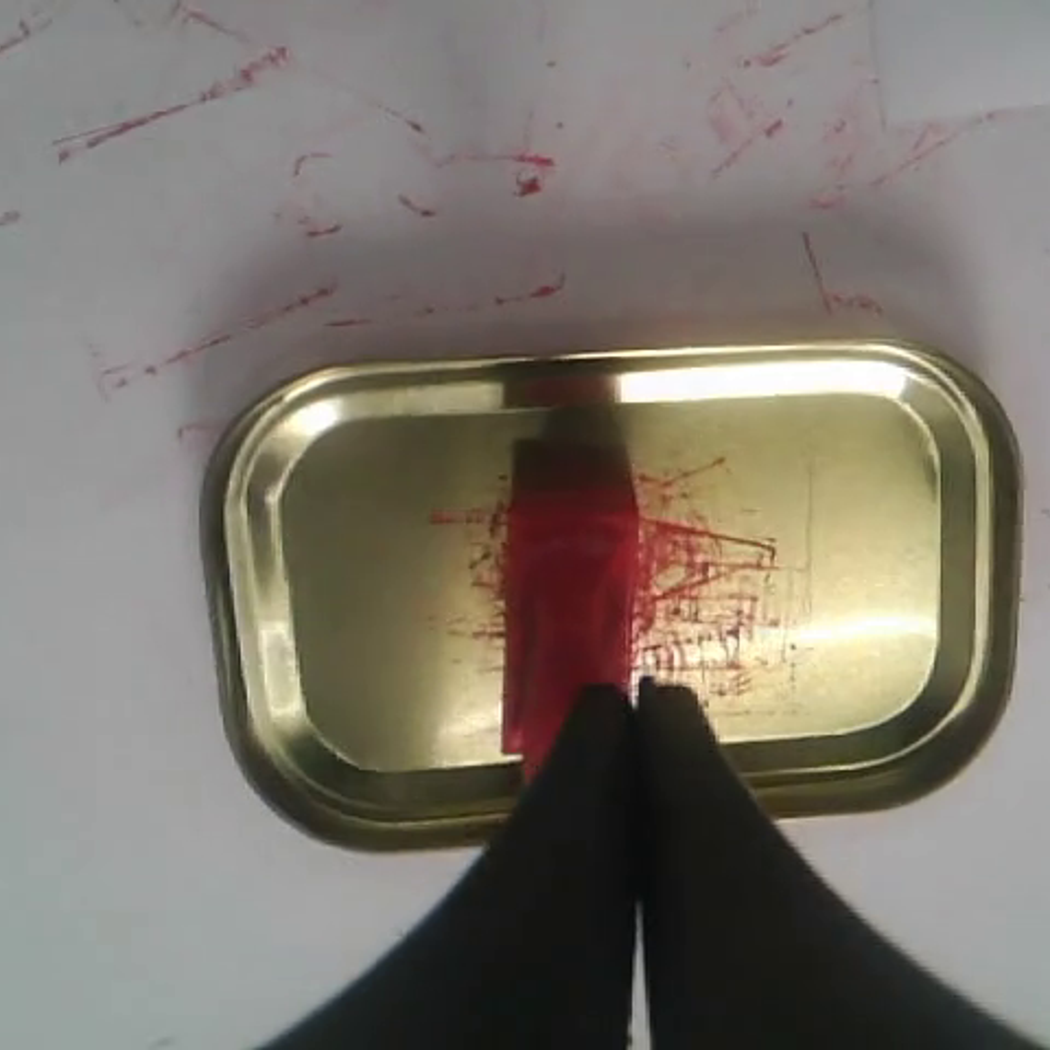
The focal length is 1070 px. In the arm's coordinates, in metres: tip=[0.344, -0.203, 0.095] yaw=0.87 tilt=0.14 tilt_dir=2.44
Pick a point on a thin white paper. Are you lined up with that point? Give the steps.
Thin white paper: pixel (954, 55)
Going straight down, the gripper lands at: (627, 616)
Offset right in the image ≈ 0.053 m
Offset up in the image ≈ 0.085 m
Image right, in the arm's axes = (cos(yaw), sin(yaw)) = (cos(0.87), sin(0.87)) = (0.645, 0.764)
Image up, in the arm's axes = (-sin(yaw), cos(yaw)) = (-0.764, 0.645)
Move = offset right · image right + offset up · image up = 0.053 · (0.645, 0.764) + 0.085 · (-0.764, 0.645) = (-0.031, 0.095) m
Goal = tip + move = (0.344, -0.203) + (-0.031, 0.095) = (0.313, -0.108) m
Length of the move = √((-0.031)² + 0.095²) = 0.100 m
Lined up (within 0.02 m)? 0.100 ≥ 0.02, so no
